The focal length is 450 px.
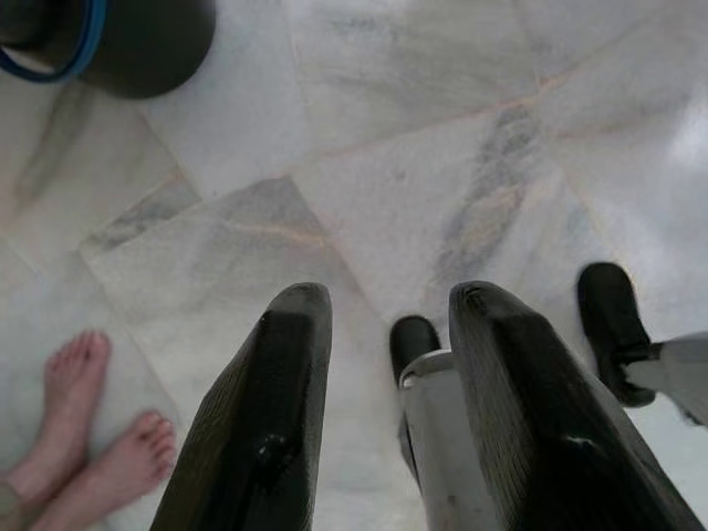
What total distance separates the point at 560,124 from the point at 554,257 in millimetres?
184

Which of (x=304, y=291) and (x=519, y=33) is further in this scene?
(x=519, y=33)

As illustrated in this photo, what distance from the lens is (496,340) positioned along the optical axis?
7.1cm

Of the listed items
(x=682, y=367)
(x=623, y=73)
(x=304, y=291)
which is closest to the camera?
(x=304, y=291)

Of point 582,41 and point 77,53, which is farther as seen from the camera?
point 582,41

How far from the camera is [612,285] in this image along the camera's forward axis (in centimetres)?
60.3

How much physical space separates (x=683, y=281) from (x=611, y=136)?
22.3 centimetres

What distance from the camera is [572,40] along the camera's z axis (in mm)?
613

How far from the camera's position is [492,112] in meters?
0.623

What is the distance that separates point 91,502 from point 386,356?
0.469 metres

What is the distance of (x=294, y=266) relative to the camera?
2.131 feet

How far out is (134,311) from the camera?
675 millimetres

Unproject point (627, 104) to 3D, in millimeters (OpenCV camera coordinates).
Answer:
(372, -221, 611)

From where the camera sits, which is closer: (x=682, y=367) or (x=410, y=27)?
(x=682, y=367)

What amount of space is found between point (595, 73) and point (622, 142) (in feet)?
0.332

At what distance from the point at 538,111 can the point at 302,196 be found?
1.147ft

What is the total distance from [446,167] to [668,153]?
302 mm

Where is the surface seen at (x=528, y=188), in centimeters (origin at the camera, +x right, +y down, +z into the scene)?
(23.8, -10.7, 62.2)

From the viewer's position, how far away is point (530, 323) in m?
0.073

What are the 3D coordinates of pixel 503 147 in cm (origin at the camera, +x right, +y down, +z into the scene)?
(20.4, -16.4, 62.3)

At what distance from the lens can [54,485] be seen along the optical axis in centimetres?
63.3

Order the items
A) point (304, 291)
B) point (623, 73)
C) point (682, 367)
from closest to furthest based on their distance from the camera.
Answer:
point (304, 291)
point (682, 367)
point (623, 73)

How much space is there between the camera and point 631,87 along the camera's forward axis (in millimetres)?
610
